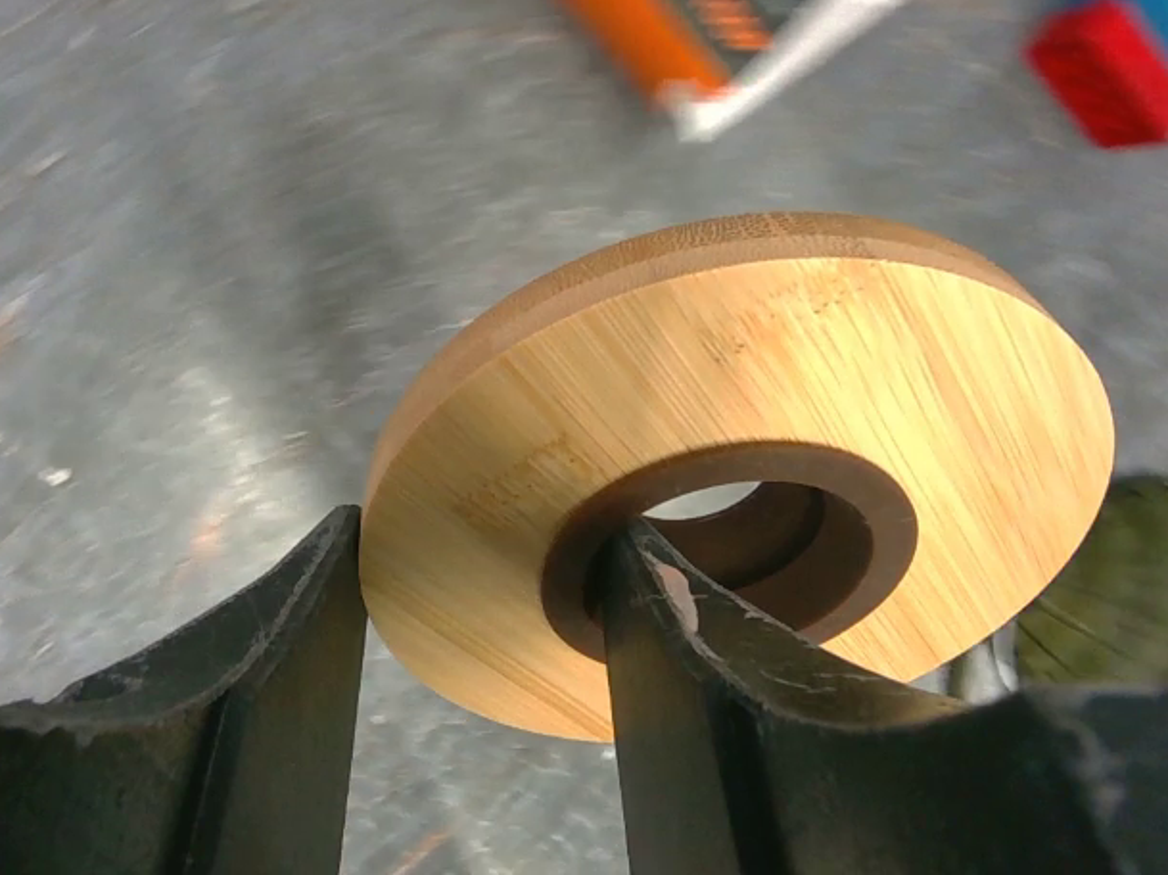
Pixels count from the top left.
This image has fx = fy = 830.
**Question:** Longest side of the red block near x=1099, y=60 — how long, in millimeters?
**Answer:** 67

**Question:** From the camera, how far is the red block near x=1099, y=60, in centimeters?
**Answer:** 32.5

